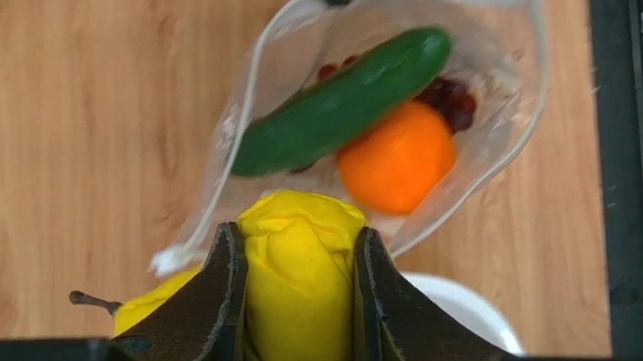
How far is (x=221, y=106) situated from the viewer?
48.7cm

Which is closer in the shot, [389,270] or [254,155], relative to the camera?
[389,270]

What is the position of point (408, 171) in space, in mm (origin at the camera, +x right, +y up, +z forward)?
(54, 6, 341)

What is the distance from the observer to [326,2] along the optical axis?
249mm

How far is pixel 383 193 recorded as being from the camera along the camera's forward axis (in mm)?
347

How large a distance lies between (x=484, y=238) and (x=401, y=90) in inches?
7.53

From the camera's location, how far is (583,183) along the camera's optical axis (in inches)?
16.93

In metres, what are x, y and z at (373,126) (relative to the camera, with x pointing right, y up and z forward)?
(0.030, 0.032, 0.321)

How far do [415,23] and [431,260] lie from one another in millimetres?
212

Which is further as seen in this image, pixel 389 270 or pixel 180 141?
pixel 180 141

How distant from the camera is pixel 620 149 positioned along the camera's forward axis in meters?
0.432

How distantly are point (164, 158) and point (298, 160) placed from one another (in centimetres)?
20.4

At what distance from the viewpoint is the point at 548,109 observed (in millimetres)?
438

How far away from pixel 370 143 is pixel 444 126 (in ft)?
0.171

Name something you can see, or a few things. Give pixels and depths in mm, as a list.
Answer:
- yellow lemon (302, 284): 118 mm
- dark red grapes (453, 100): 364 mm
- green cucumber (339, 101): 309 mm

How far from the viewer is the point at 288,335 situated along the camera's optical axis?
0.117 metres

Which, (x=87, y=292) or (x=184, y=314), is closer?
(x=184, y=314)

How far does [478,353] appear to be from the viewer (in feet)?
0.239
